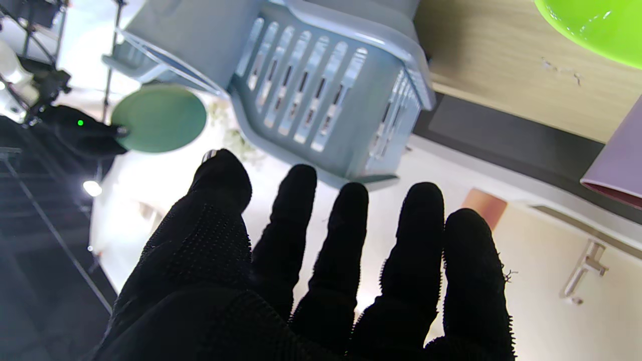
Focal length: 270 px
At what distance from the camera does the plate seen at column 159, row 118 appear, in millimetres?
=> Its depth is about 531 millimetres.
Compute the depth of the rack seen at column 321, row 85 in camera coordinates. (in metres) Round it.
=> About 0.26 metres from the camera.
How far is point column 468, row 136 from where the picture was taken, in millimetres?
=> Point column 468, row 136 sits about 568 millimetres away.
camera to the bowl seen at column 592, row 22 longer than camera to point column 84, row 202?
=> No.
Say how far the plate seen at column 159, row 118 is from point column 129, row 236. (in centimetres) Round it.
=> Straight line: 92 centimetres.
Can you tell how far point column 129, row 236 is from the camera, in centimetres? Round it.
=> Estimated at 121 centimetres.
